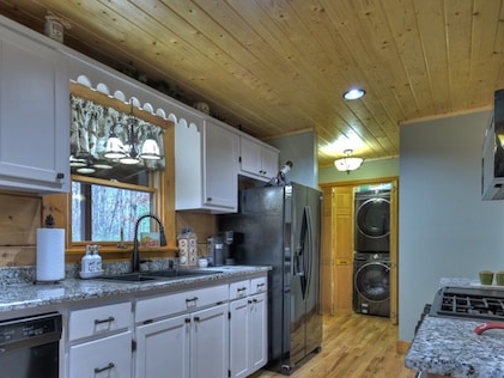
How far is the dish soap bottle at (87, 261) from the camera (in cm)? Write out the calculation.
Endpoints: (88, 244), (85, 278)
Actual span ≈ 20.7 cm
Span in the image = √((88 − 85)² + (278 − 244)²) = 34 px
Focal length ≈ 360 px
Depth = focal length × actual span ÷ span in the image = 360 × 20.7 ÷ 34 = 219.2 cm
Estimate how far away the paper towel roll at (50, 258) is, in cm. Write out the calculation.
Endpoints: (51, 227), (50, 282)
Actual span ≈ 29.1 cm
Span in the image = √((51 − 50)² + (282 − 227)²) = 55 px
Depth = focal length × actual span ÷ span in the image = 360 × 29.1 ÷ 55 = 190.5 cm
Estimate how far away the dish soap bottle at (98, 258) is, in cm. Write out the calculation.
Endpoints: (96, 244), (98, 272)
Actual span ≈ 17.3 cm
Span in the image = √((98 − 96)² + (272 − 244)²) = 28 px
Depth = focal length × actual span ÷ span in the image = 360 × 17.3 ÷ 28 = 222.4 cm
